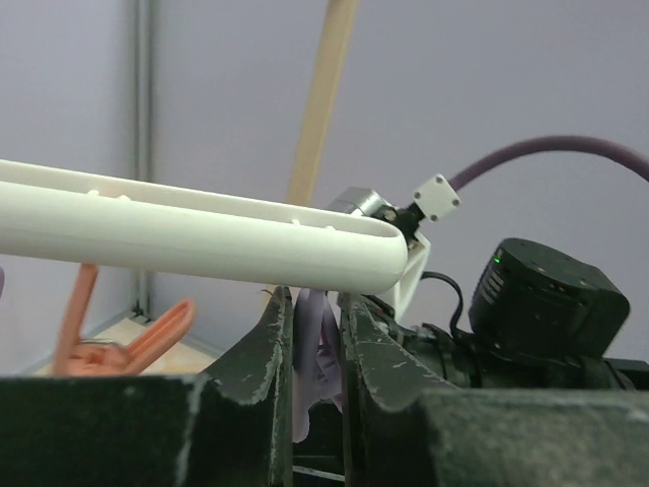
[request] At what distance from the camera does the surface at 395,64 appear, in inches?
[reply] 22.0 in
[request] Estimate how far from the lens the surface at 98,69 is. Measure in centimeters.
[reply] 63.8 cm
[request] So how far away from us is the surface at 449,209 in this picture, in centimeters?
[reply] 21.6 cm
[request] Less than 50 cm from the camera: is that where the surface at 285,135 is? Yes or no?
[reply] no
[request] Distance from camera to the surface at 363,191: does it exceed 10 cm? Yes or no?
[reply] yes
